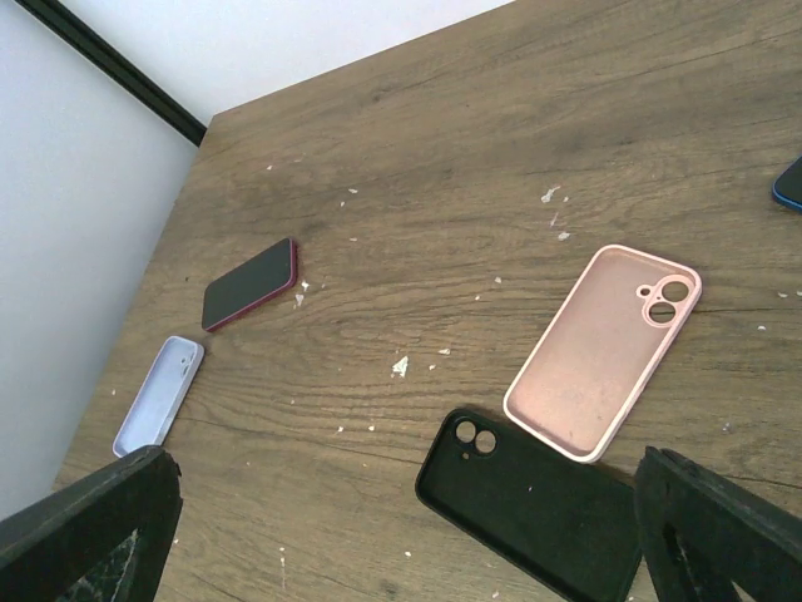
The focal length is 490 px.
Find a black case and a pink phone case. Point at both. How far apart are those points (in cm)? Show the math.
Black case: pixel (558, 517), depth ≈ 31.2 cm
Pink phone case: pixel (585, 373), depth ≈ 34.1 cm
Difference across the image ≈ 9.3 cm
Depth difference = 34.1 − 31.2 = 2.9 cm
Distance = √(difference across the image² + depth difference²) = √(9.3² + 2.9²) = 9.7 cm
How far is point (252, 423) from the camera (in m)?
0.492
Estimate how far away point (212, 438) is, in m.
0.513
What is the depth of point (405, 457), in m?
0.390
